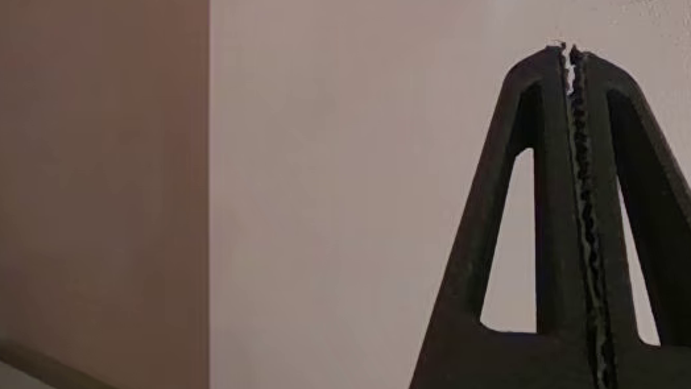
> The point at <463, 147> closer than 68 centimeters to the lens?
yes
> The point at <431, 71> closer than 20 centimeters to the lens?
no
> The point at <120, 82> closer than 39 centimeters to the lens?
no
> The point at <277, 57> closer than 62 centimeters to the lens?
yes
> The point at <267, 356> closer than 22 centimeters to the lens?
no
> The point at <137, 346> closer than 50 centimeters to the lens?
no
